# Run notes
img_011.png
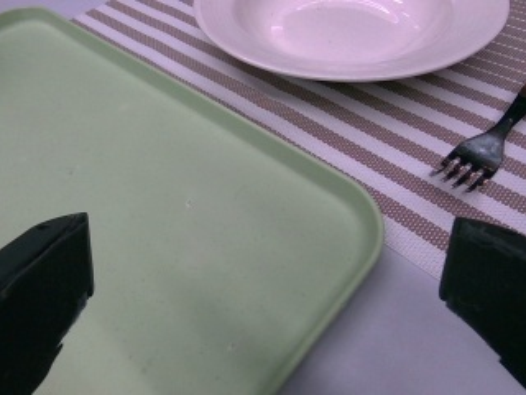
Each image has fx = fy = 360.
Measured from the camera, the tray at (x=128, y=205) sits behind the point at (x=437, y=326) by 3 cm.
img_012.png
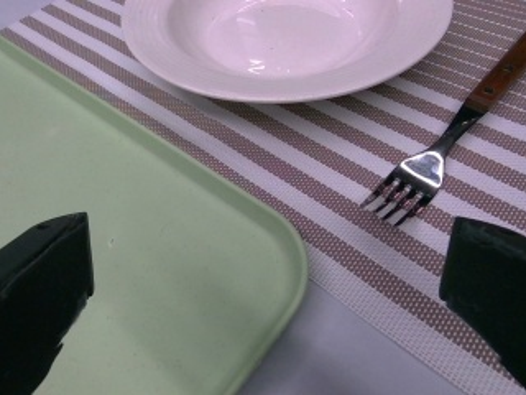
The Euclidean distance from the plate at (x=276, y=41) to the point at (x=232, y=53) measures 3 cm.
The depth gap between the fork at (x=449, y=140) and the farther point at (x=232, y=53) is 4 cm.
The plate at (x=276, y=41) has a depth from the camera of 25 cm.
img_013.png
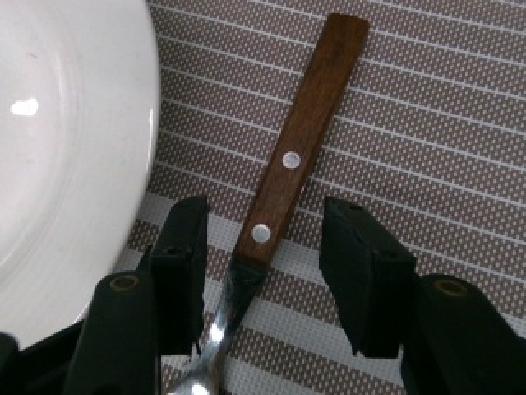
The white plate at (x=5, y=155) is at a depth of 13 cm.
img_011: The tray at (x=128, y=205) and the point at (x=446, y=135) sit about 19 cm from each other.
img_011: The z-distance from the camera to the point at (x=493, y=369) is 15 cm.
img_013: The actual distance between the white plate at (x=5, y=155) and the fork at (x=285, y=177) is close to 11 cm.
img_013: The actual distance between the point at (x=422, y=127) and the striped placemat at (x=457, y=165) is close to 2 cm.
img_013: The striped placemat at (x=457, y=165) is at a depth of 13 cm.
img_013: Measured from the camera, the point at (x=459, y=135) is 14 cm away.
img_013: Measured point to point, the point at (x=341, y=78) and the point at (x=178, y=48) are 7 cm apart.
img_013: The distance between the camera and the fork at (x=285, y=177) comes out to 12 cm.
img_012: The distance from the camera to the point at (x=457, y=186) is 19 cm.
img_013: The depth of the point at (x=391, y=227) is 13 cm.
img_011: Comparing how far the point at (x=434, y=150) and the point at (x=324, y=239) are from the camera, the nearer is the point at (x=324, y=239).
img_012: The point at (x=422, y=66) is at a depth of 25 cm.
